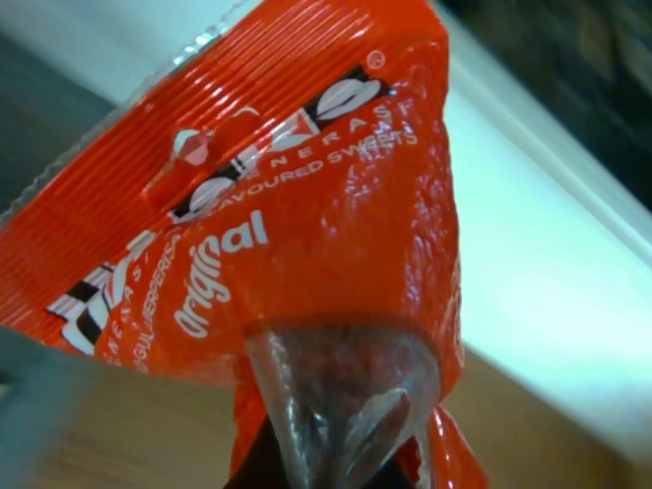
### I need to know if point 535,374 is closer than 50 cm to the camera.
no

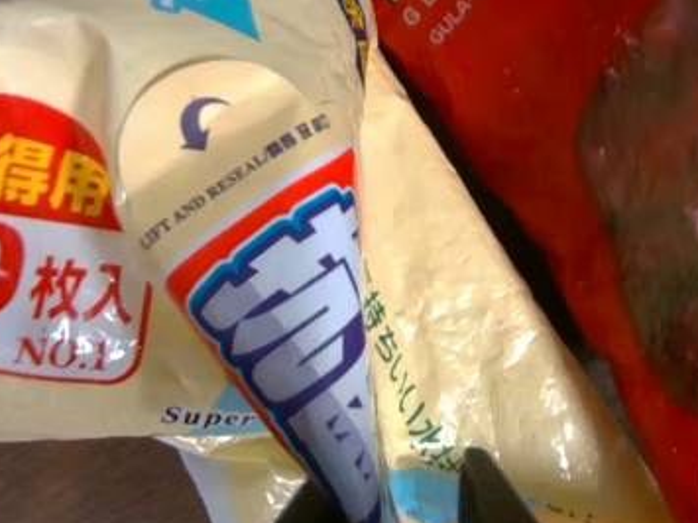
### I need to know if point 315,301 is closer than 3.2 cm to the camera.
no

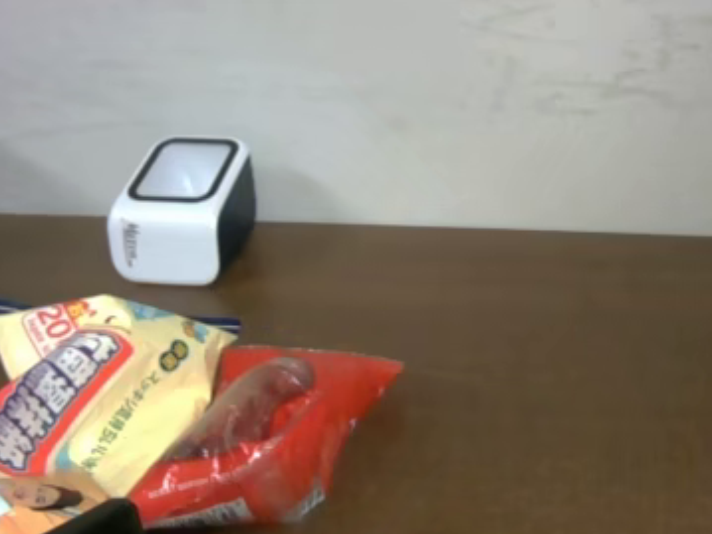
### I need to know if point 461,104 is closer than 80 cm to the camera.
yes

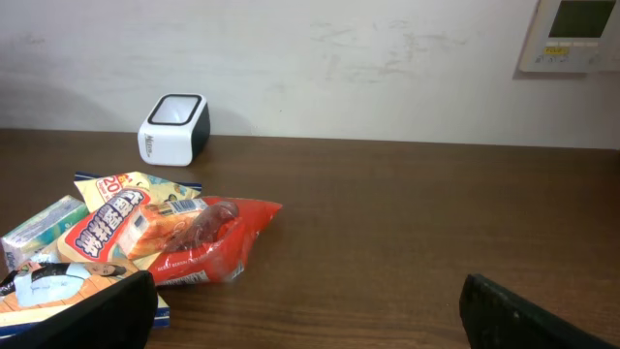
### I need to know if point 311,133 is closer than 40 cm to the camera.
no

